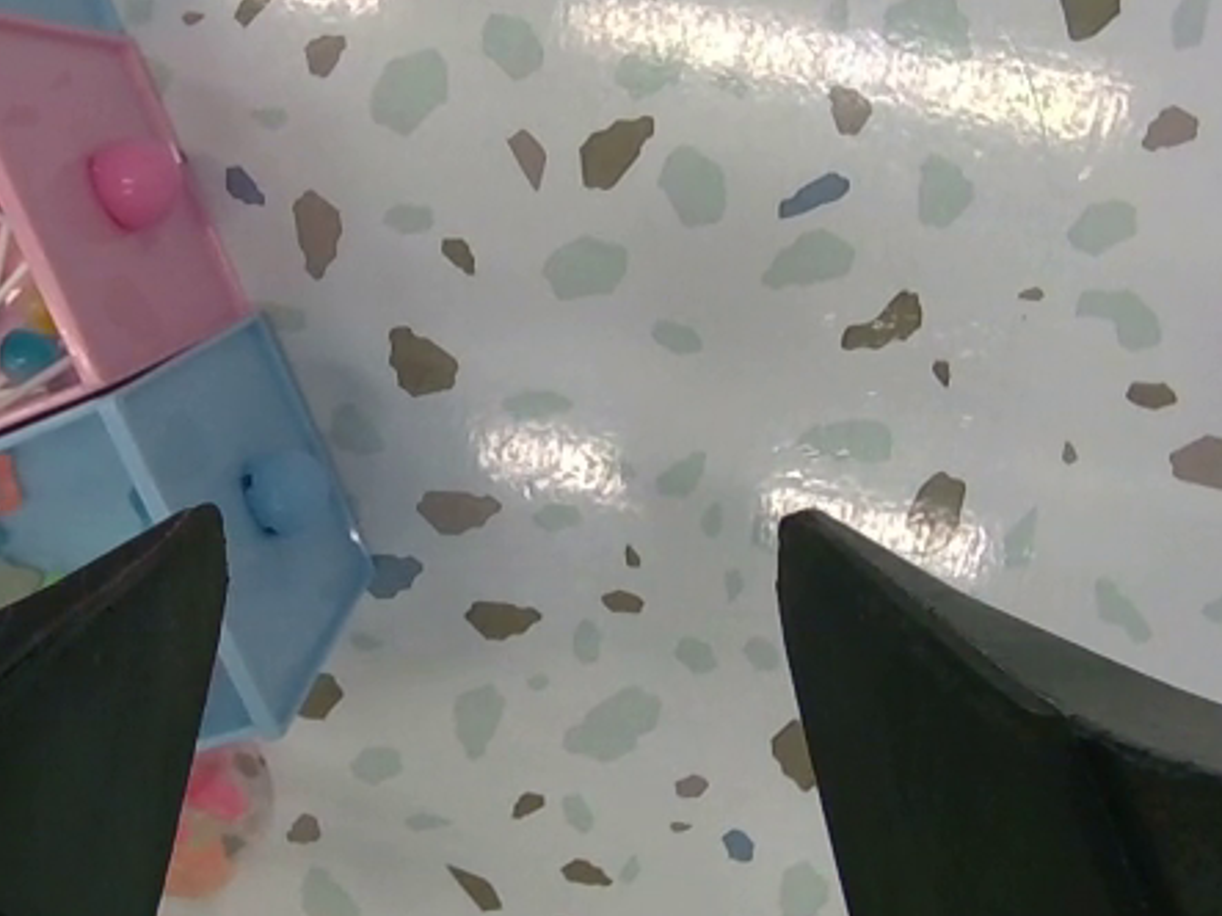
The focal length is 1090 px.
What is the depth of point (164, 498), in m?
0.20
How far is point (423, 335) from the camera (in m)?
0.27
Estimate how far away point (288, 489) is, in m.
0.23
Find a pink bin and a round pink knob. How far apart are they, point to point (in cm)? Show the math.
Pink bin: at (39, 97), depth ≈ 21.5 cm
Round pink knob: at (139, 183), depth ≈ 22.7 cm
Difference across the image ≈ 2.2 cm
Depth difference = 22.7 − 21.5 = 1.2 cm
Total distance = √(difference across the image² + depth difference²) = √(2.2² + 1.2²) = 2.5 cm
